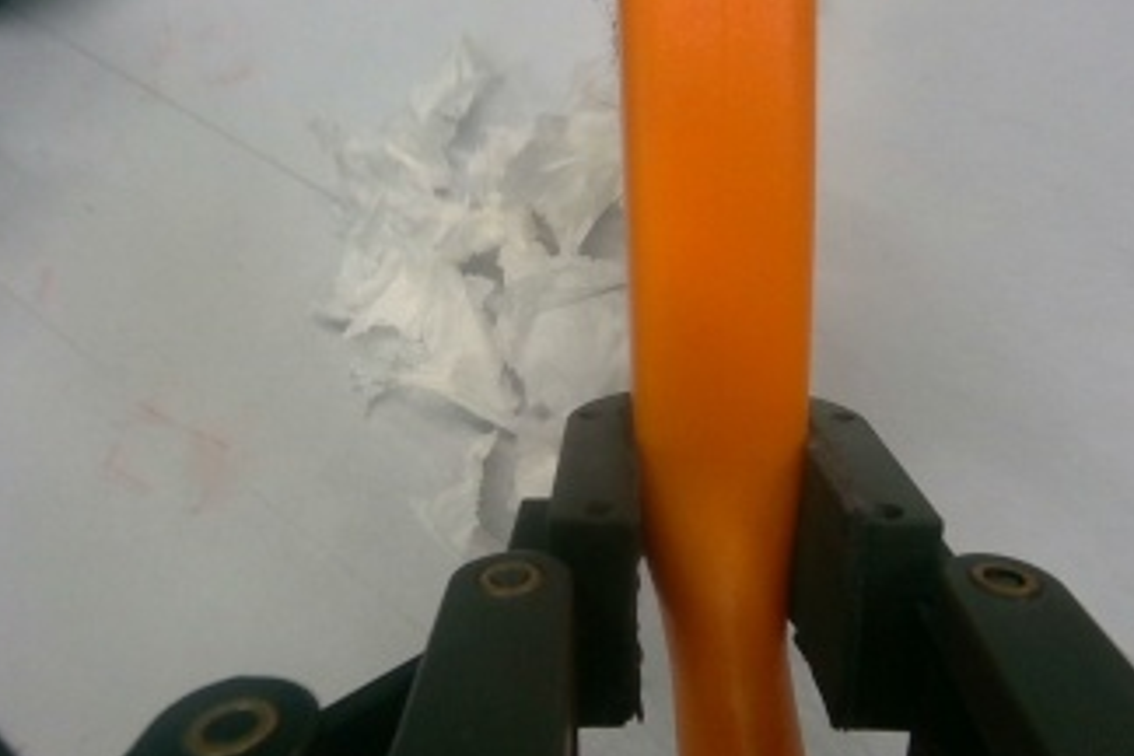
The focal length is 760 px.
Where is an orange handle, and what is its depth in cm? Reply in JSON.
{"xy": [719, 50], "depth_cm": 8.0}
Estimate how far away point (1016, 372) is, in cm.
18.5
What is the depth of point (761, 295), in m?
0.086
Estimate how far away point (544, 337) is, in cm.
21.7
